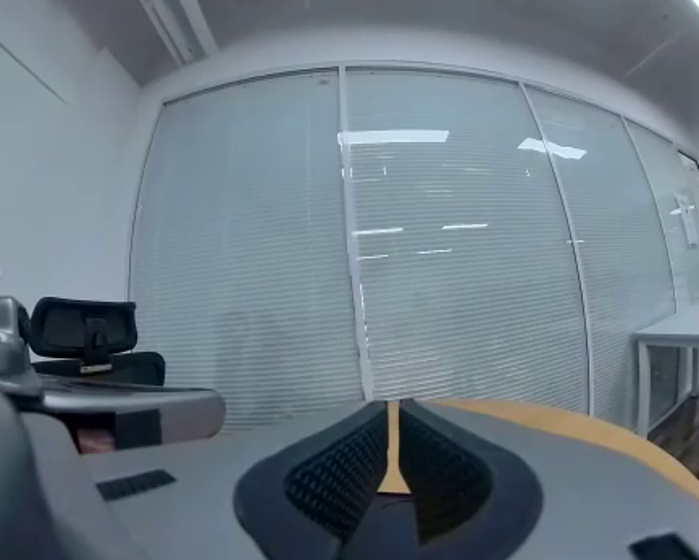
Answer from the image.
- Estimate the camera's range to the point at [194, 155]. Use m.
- about 1.004 m
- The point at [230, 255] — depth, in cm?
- about 92.8 cm
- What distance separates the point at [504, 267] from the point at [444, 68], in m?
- about 1.109 m
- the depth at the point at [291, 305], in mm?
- about 892 mm
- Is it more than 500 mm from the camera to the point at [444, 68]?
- yes
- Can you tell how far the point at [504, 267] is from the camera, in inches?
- about 34.1 in
